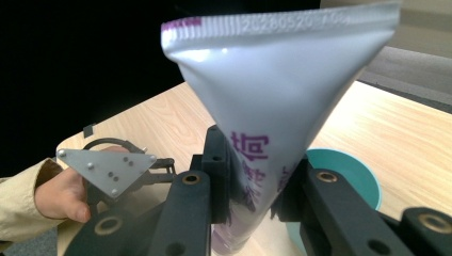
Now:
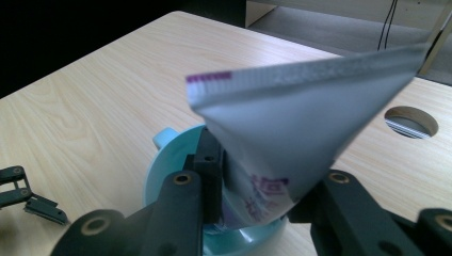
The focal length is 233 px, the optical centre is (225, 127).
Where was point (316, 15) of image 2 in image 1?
[387, 47]
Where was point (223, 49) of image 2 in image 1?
hidden
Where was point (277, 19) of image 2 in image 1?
hidden
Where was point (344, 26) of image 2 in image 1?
[420, 60]
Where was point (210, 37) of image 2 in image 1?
hidden
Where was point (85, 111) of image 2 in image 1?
[194, 124]
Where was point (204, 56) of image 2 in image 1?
hidden
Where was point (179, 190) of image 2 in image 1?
on the gripper
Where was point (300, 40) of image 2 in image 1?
[367, 71]
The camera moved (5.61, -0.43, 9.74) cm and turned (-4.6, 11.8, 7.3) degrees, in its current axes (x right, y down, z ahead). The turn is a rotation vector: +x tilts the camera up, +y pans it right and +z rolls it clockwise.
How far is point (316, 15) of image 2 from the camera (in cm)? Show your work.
In image 1: (387, 47)
Lens distortion: small
With the camera's turn undone = (387, 47) rotated by (4.6, -11.8, -7.3) degrees = (317, 20)
Shift in y = 20 - 15 = 5 px, too small to triangulate
Estimated depth: about 189.9 cm
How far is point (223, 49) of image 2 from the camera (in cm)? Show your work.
In image 1: hidden, so can't triangulate
Estimated depth: about 42.6 cm
